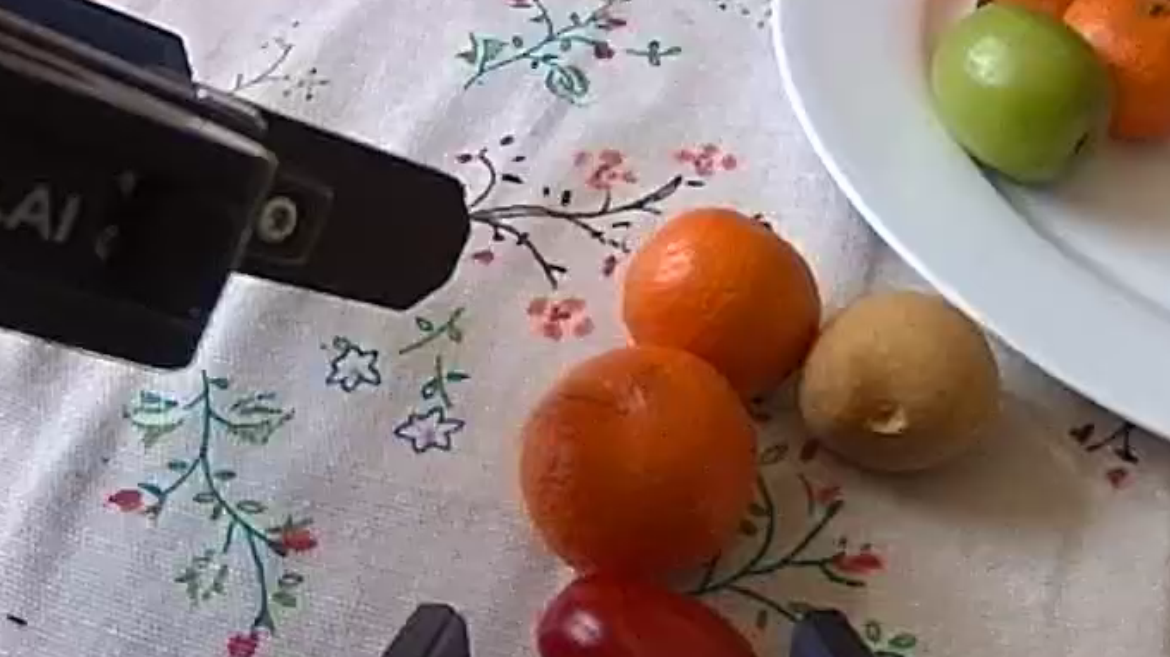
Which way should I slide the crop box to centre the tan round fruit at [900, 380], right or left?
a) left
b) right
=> b
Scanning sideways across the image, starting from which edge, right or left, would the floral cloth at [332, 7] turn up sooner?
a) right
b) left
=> b
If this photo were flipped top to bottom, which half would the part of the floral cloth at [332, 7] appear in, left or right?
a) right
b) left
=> b
